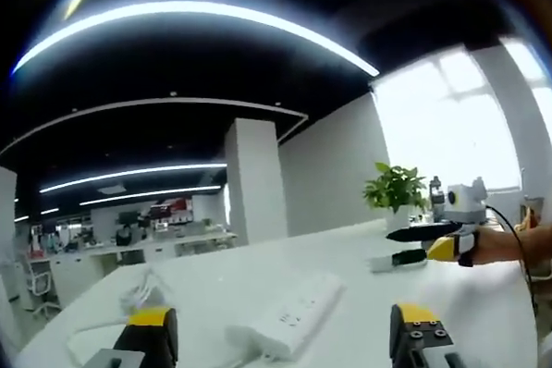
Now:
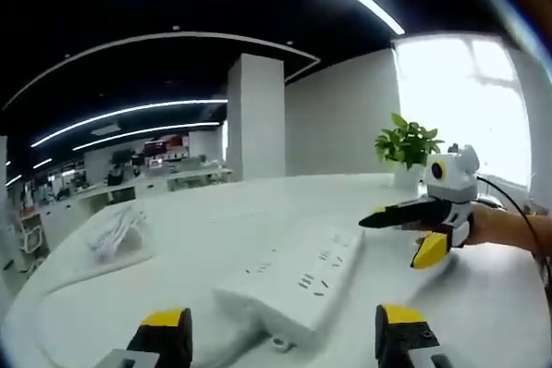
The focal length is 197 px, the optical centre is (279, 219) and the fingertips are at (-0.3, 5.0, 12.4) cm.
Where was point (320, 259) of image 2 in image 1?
[307, 300]
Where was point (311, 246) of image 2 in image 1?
[301, 291]
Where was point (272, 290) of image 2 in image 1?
[264, 323]
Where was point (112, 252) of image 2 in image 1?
[139, 306]
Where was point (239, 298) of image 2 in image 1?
[240, 328]
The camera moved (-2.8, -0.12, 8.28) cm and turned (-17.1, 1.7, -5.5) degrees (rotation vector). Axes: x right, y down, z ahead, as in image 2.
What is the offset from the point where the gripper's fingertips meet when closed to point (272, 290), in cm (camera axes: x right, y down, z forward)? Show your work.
Match in image 1: (264, 323)
Lens distortion: too large to triangulate
Estimated depth ≈ 14.2 cm
Right of the camera ≈ -0.5 cm
Down from the camera ≈ 5.4 cm
From the fingertips = (right, down, depth) − fingertips = (-0.5, 5.4, 14.2) − (-0.3, 5.0, 12.4) = (-0.2, 0.4, 1.8) cm
Between the fingers? no
